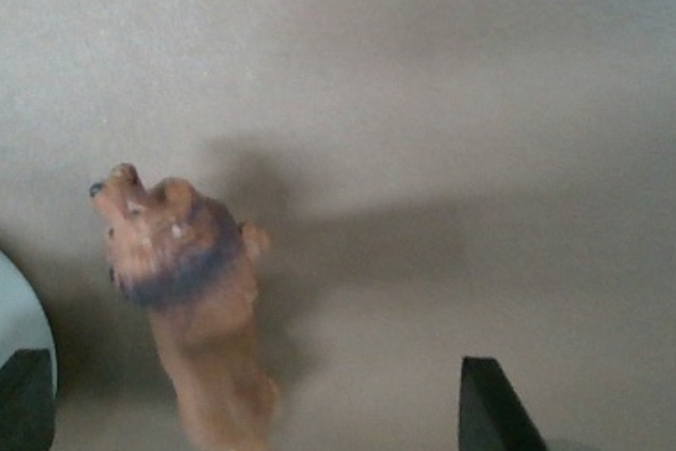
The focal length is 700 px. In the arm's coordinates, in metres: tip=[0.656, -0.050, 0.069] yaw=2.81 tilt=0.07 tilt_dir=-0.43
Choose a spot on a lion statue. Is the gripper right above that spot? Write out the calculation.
Lion statue: pixel (192, 326)
Going straight down, the gripper lands at: (285, 295)
Offset right in the picture ≈ -0.019 m
Offset up in the picture ≈ 0.012 m, ignoring height (the point only appears below the landing spot because of the viewpoint)
Picture right, in the arm's axes = (cos(yaw), sin(yaw)) = (cos(2.81), sin(2.81)) = (-0.946, 0.326)
Picture up, in the arm's axes = (-sin(yaw), cos(yaw)) = (-0.326, -0.946)
Move = offset right · picture right + offset up · picture up = -0.019 · (-0.946, 0.326) + 0.012 · (-0.326, -0.946) = (0.014, -0.018) m
Target = tip + move = (0.656, -0.050) + (0.014, -0.018) = (0.670, -0.068) m
Distance to move = √(0.014² + (-0.018)²) = 0.023 m
Lined up (within 0.02 m)? 0.023 ≥ 0.02, so no
